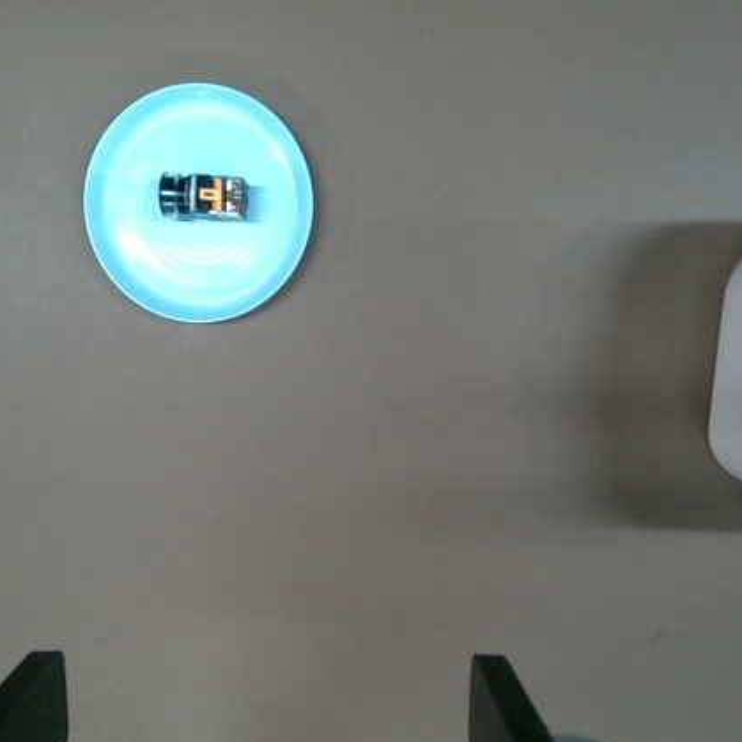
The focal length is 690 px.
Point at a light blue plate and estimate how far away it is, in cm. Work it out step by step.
Pixel: (186, 270)
Edges: (198, 84), (198, 321)
Size in pixels = 321 − 84 = 237 px
True size ≈ 18.6 cm
Depth = focal length × true size / size in pixels = 690 × 18.6 / 237 = 54.2 cm
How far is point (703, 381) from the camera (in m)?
0.571
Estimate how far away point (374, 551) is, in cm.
61.3
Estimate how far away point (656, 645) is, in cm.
61.5
